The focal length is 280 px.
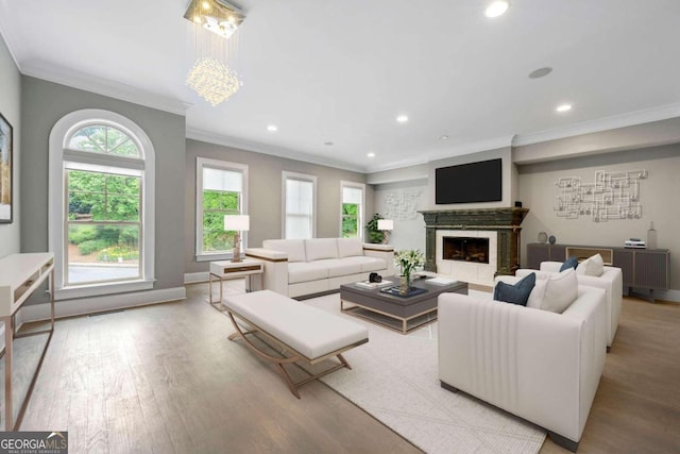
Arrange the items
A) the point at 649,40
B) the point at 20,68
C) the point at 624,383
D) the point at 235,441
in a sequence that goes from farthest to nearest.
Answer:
the point at 20,68, the point at 649,40, the point at 624,383, the point at 235,441

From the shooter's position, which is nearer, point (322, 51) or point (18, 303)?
point (18, 303)

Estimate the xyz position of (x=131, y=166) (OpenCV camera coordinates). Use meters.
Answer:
(-2.93, -0.85, 3.90)

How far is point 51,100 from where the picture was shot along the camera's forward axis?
3.33m

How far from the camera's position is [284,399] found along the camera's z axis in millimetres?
1911

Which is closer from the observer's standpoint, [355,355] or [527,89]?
[355,355]

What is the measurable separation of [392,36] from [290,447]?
3.23 m

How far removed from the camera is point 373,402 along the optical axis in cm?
187

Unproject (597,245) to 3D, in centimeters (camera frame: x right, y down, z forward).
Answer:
(462, 32, 500)

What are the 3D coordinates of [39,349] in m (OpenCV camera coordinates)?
(-2.77, 1.13, 2.57)

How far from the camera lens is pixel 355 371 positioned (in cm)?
227

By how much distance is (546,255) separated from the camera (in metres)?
5.21

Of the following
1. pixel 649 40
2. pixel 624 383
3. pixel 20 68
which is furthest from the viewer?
pixel 20 68

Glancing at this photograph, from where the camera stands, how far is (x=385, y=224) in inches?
293

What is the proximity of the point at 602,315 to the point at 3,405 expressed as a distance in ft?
13.7

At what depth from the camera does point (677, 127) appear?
4008 mm

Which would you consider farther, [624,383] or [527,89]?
[527,89]

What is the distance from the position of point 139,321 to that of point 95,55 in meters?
2.99

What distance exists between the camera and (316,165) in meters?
7.33

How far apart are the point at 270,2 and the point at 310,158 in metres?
4.94

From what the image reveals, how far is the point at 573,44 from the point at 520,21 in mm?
733

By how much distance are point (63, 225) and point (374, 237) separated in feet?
22.4

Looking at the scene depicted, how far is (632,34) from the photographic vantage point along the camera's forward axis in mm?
2480
